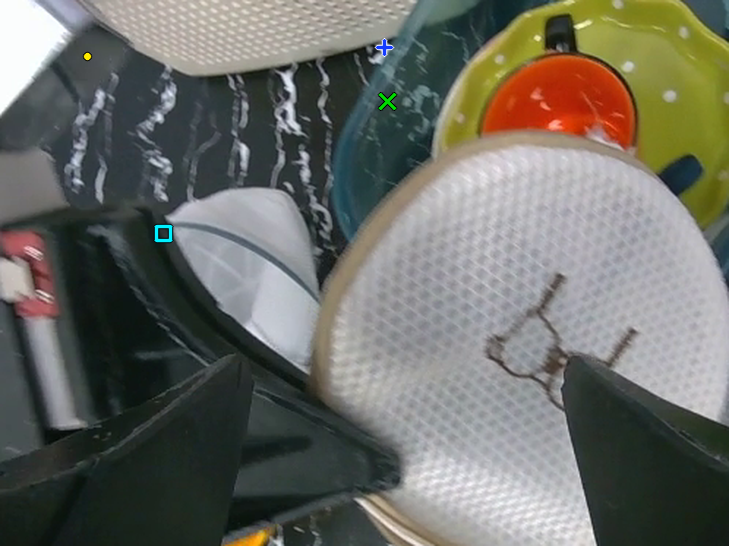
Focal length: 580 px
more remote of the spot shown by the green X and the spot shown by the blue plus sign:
The spot shown by the blue plus sign
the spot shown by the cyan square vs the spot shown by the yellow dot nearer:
The spot shown by the yellow dot
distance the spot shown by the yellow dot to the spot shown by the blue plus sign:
382 mm
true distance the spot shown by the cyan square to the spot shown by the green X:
268 mm
